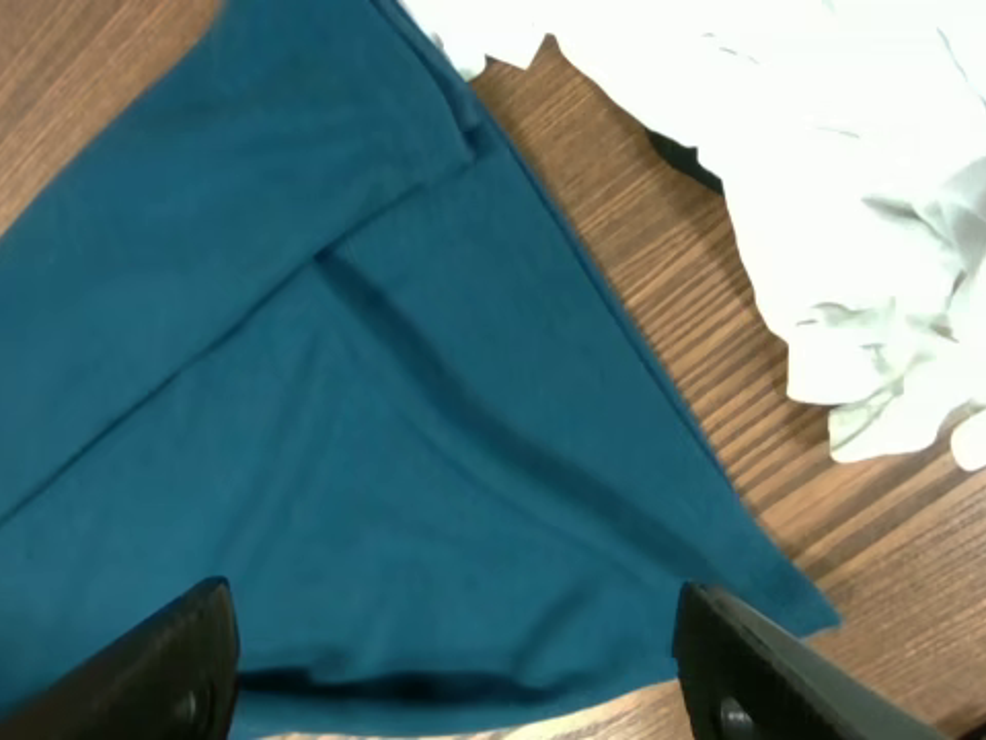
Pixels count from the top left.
Cutting the print down the middle and keeping only the right piece, would you still have most of the cloth near [282, 373]?
=> no
Nudging the white garment near [908, 126] so it sits nearer the image's vertical centre line means moving it which way, left or right?
=> left
